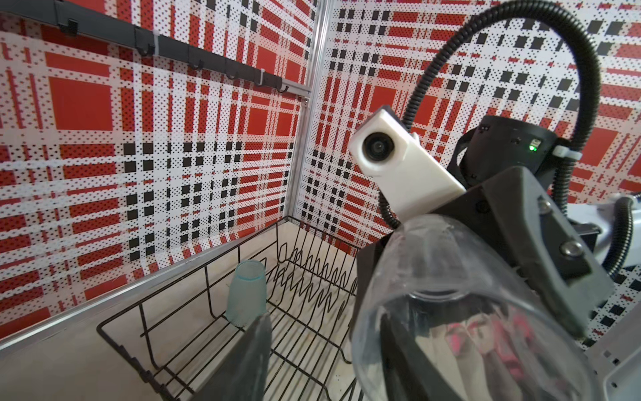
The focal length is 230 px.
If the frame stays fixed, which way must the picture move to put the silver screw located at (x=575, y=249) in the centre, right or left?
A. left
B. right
A

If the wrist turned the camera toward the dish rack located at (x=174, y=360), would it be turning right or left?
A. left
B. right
A

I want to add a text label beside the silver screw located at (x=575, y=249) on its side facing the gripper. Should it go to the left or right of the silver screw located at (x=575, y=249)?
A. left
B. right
A

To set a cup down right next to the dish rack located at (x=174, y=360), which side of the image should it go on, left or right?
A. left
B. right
A

